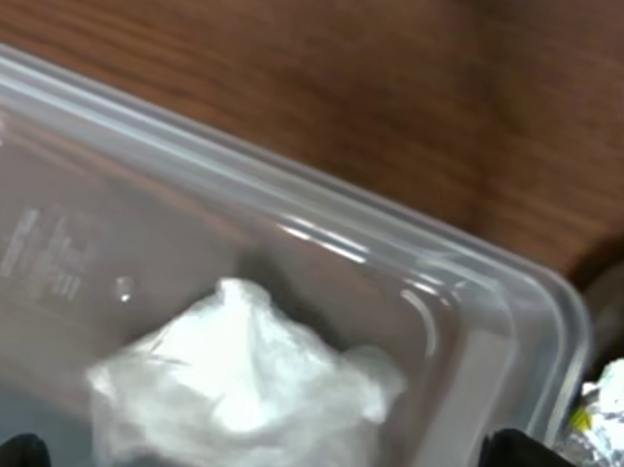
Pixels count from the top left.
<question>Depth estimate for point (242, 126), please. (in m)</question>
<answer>0.280m</answer>
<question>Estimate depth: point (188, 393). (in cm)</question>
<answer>23.8cm</answer>
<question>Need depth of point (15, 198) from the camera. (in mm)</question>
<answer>276mm</answer>
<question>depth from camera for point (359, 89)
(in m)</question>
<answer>0.282m</answer>
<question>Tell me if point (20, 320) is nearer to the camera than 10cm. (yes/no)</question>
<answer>No</answer>
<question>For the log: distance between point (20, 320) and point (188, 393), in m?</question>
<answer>0.097m</answer>
